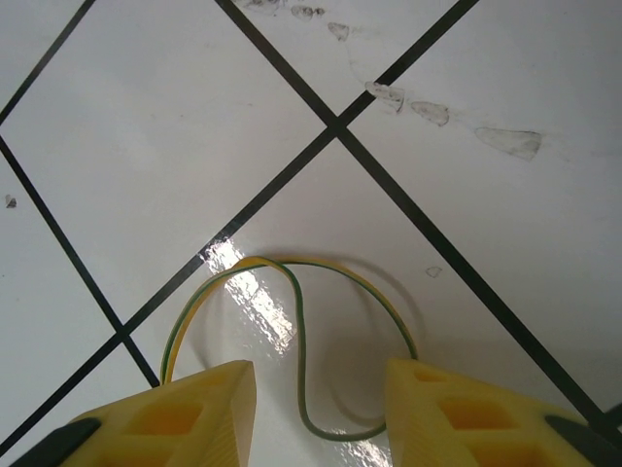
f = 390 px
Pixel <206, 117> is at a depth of 12 cm.
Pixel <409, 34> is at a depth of 10 cm.
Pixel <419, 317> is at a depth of 10 cm.
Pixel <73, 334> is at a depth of 14 cm.
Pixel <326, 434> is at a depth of 11 cm.
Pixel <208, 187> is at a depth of 12 cm.
